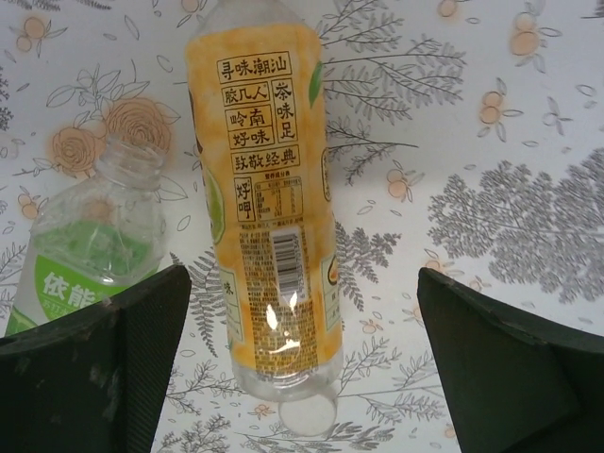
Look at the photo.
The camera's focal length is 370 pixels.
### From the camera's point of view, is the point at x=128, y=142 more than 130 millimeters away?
Yes

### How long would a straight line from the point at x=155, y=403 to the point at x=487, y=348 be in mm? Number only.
100

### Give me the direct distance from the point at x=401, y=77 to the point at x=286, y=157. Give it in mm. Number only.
89

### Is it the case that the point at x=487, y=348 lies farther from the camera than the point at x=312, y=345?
No

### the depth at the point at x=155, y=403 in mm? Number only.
118

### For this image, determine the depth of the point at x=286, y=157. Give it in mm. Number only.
153

